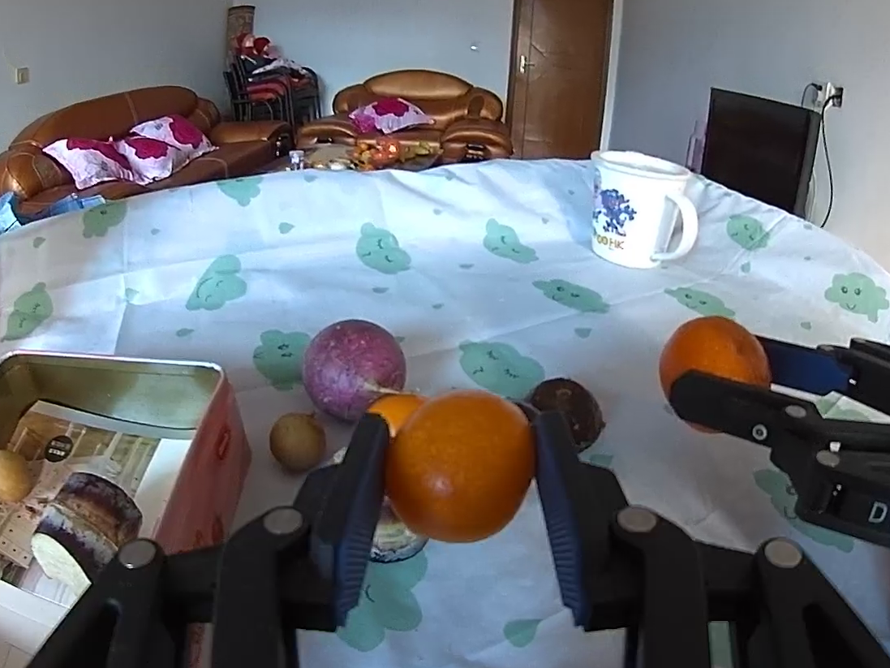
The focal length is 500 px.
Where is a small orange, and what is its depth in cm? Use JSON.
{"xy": [458, 465], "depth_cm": 10.3}
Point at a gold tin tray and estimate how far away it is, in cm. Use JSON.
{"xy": [125, 385], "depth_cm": 20.4}
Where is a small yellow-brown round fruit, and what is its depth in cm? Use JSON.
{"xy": [296, 440], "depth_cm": 20.3}
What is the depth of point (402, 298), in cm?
37.0
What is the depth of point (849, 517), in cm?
9.0
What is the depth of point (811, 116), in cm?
115.1
